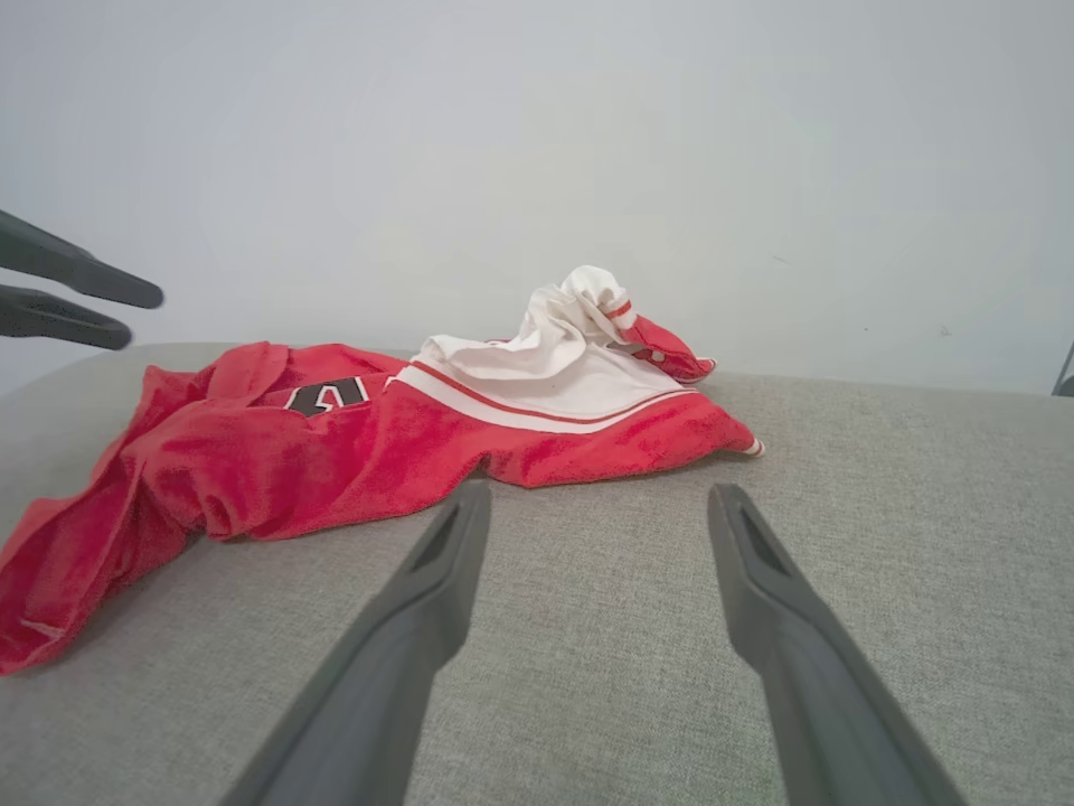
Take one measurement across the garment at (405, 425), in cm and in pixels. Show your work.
Physical size: about 32.3 cm
Opposite edges: (7, 542), (684, 344)
Size in pixels = sqrt((684 - 7)^2 + (542 - 344)^2) = 705 px
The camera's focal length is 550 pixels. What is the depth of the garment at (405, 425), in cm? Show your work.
Distance from the camera = focal length * physical size / size in pixels = 550 * 32.3 / 705 = 25.2 cm
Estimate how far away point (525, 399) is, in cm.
29.2
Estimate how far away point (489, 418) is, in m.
0.281
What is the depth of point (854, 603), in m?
0.200
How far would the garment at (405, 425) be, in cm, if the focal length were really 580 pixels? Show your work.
Distance from the camera = focal length * physical size / size in pixels = 580 * 32.3 / 705 = 26.6 cm
